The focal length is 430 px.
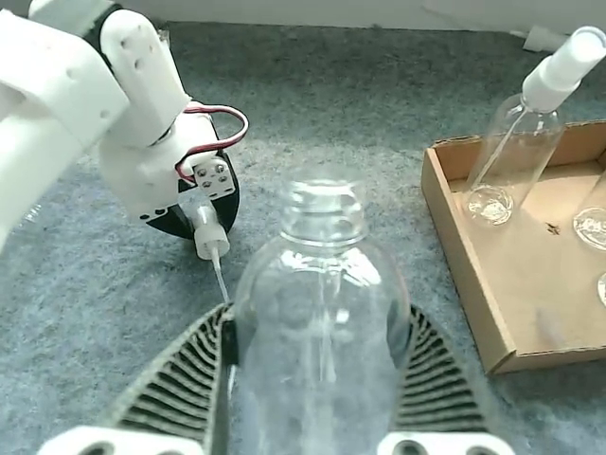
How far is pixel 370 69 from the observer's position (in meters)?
0.414

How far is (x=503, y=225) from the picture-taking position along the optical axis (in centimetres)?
31.2

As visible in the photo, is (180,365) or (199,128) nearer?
(180,365)

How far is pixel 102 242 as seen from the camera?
323mm

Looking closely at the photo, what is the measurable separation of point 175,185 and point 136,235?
104mm

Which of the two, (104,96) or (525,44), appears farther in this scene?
(525,44)

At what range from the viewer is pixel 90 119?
0.565 ft

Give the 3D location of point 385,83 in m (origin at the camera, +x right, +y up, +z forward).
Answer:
(0.068, 0.136, 0.402)

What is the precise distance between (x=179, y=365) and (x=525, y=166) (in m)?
0.239

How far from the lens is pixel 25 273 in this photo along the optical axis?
1.023 feet

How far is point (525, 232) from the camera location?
1.006 ft

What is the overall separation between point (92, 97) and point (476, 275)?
0.213 metres

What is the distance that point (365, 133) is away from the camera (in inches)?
14.59

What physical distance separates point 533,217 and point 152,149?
26.3cm

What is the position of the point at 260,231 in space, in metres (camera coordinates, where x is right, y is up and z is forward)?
(-0.040, -0.003, 0.321)

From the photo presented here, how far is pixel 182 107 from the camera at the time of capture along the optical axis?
0.222m

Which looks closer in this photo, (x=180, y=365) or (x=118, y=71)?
(x=180, y=365)

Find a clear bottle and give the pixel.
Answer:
[322,285]
